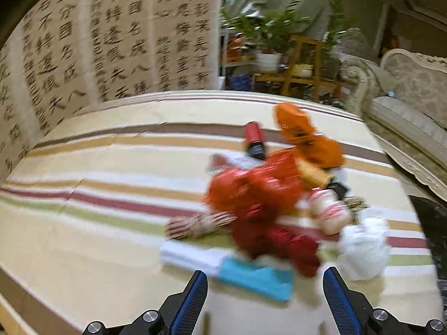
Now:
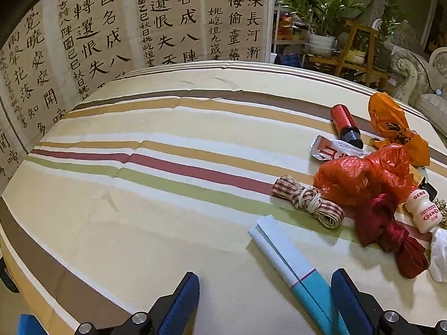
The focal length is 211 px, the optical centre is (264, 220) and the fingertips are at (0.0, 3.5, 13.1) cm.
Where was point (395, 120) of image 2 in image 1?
[299, 126]
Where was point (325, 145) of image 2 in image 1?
[220, 163]
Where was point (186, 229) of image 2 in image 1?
[108, 251]
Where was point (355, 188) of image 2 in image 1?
[230, 198]
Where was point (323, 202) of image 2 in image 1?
[213, 216]
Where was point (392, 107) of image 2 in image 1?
[293, 113]
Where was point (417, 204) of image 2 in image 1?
[318, 205]
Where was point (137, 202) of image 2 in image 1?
[75, 233]
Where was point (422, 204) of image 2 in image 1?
[323, 204]
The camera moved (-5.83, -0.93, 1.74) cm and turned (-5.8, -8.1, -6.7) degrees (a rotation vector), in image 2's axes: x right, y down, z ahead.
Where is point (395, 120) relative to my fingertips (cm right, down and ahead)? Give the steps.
In image 1: (299, 126)
Lens distortion: too large to triangulate
Depth ~ 17.0 cm
Right of the camera ~ 13.6 cm
Down from the camera ~ -10.5 cm
From the fingertips = (right, down, depth) - fingertips = (13.6, -10.5, 17.0) - (0.0, 3.5, 13.1) = (13.6, -14.0, 3.9) cm
Would closing now pinch that exact spot? no
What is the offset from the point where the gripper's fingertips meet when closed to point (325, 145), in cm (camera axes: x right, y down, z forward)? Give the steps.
In image 1: (220, 163)
Lens distortion: too large to triangulate
Depth ~ 16.8 cm
Right of the camera ~ 5.2 cm
Down from the camera ~ -6.4 cm
From the fingertips = (right, down, depth) - fingertips = (5.2, -6.4, 16.8) - (0.0, 3.5, 13.1) = (5.2, -9.9, 3.7) cm
Would closing now pinch that exact spot? no
